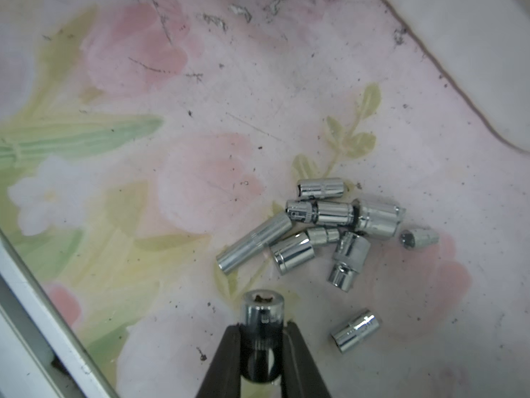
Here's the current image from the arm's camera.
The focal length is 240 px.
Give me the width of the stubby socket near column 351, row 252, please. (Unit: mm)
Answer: 16 millimeters.
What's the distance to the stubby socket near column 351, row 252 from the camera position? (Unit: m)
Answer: 0.135 meters.
